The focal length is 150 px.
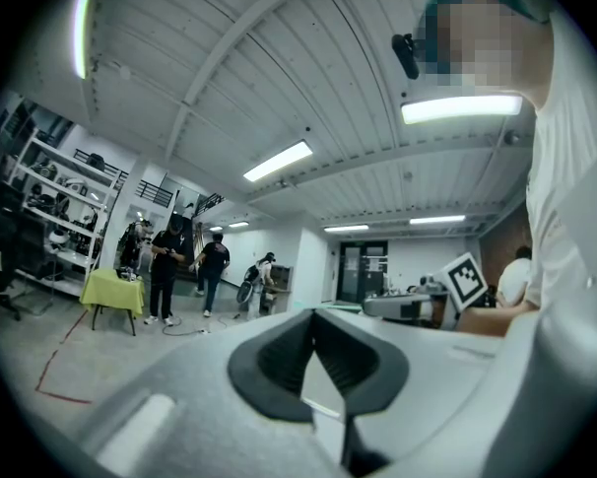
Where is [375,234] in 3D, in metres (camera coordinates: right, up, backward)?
(2.758, 0.174, -4.913)

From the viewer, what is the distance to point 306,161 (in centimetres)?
230.9

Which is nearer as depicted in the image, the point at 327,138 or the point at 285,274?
the point at 327,138

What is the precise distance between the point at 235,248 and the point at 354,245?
15.029 feet

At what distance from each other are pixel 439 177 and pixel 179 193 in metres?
9.530

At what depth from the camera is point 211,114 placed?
1.532 meters

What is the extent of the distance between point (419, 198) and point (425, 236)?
213.1cm

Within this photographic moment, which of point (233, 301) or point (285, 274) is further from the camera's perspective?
point (285, 274)

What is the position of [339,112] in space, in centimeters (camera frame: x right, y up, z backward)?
(46.2, 148.3, -138.7)

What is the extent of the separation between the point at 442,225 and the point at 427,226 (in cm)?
52.0

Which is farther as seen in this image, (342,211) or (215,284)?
(342,211)

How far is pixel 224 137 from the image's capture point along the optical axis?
1954 mm

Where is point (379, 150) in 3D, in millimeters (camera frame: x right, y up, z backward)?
(1156, 1281, -1771)

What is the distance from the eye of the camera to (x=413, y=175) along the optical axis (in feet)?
6.700

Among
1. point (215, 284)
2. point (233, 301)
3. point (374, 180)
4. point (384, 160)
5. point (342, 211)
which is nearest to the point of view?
point (384, 160)

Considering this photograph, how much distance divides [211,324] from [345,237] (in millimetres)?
5003

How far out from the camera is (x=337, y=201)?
11.315 ft

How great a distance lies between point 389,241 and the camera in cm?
477.8

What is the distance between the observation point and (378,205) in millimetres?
3239

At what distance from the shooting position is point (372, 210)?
3528 millimetres

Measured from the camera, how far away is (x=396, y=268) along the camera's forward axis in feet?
14.650

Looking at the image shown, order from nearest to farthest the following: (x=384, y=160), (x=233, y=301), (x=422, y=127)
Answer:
(x=422, y=127), (x=384, y=160), (x=233, y=301)

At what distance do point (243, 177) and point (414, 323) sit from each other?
3.499 metres
